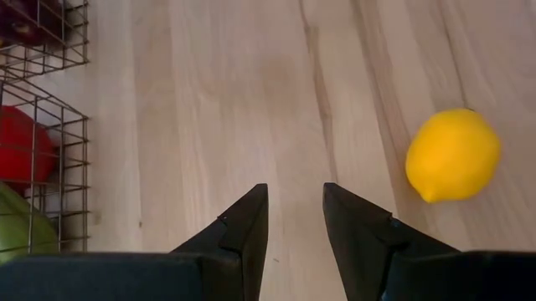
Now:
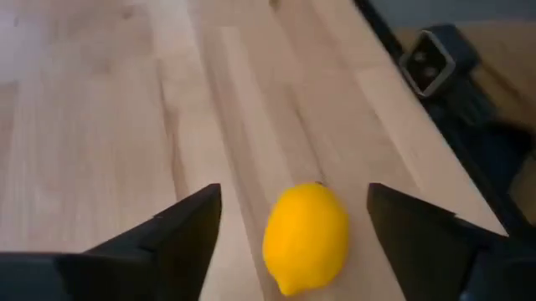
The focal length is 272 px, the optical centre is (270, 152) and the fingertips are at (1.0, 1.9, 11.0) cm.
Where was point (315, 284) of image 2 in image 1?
[456, 197]
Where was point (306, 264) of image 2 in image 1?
[455, 180]
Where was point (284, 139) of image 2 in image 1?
[429, 62]
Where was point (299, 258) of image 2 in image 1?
[450, 175]
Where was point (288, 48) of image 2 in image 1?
out of view
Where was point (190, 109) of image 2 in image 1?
[331, 26]
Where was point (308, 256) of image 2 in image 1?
[460, 174]
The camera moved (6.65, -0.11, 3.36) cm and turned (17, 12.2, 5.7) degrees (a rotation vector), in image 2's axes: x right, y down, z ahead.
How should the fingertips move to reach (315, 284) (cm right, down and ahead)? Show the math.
Match in image 1: (456, 197)
Lens distortion: small
Without the rotation = (456, 197) rotated by (-17, -12.2, -5.7) degrees = (399, 260)
Shift in x = 399 − 315 = 84 px
Pixels from centre = 399 − 270 = 129 px
Depth = (focal length × move right − pixels from centre × move ahead) / shift = (272 × 6.65 − 129 × 3.36) / 84 = (1808.8 − 433.44) / 84 = 1375.36 / 84 = 16.4 cm
Right of the camera = (x − centre x) × depth / focal length = (315 − 270) × 16.4 / 272 = 2.7 cm
Down from the camera = (y − centre y) × depth / focal length = (284 − 152) × 16.4 / 272 = 8.0 cm
Offset = (right, down, depth) − fingertips = (2.7, 8.0, 16.4) − (1.0, 1.9, 11.0) = (1.7, 6.1, 5.4) cm
Between the fingers? no
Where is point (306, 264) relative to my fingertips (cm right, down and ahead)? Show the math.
Match in image 1: (455, 180)
Lens distortion: small
Without the rotation = (455, 180) rotated by (-17, -12.2, -5.7) degrees = (394, 243)
Shift in x = 394 − 306 = 88 px
Pixels from centre = 394 − 270 = 124 px
Depth = (focal length × move right − pixels from centre × move ahead) / shift = (272 × 6.65 − 124 × 3.36) / 88 = (1808.8 − 416.64) / 88 = 1392.16 / 88 = 15.8 cm
Right of the camera = (x − centre x) × depth / focal length = (306 − 270) × 15.8 / 272 = 2.1 cm
Down from the camera = (y − centre y) × depth / focal length = (264 − 152) × 15.8 / 272 = 6.5 cm
Offset = (right, down, depth) − fingertips = (2.1, 6.5, 15.8) − (1.0, 1.9, 11.0) = (1.1, 4.6, 4.8) cm
Between the fingers? no
